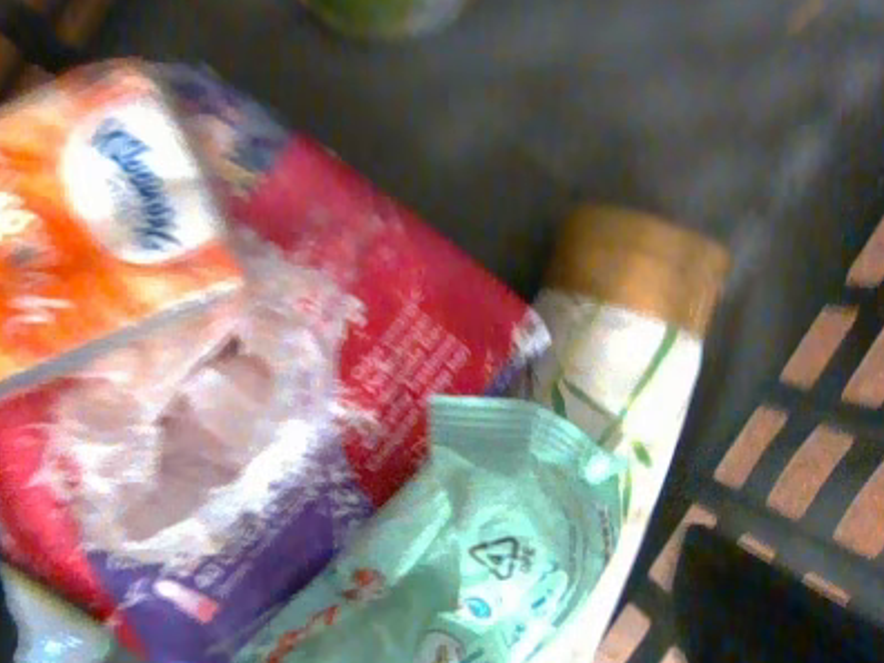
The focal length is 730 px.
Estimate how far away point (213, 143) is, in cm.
17.8
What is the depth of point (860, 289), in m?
0.21
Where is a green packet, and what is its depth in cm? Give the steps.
Position in the image: (467, 568)
Opposite edges: (357, 536), (523, 661)
Span in the image = √((523 − 357)² + (661 − 536)²) = 208 px
Physical span ≈ 4.4 cm
Distance from the camera = focal length × physical span / span in the image = 730 × 4.4 / 208 = 15.4 cm
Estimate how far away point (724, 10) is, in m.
0.23
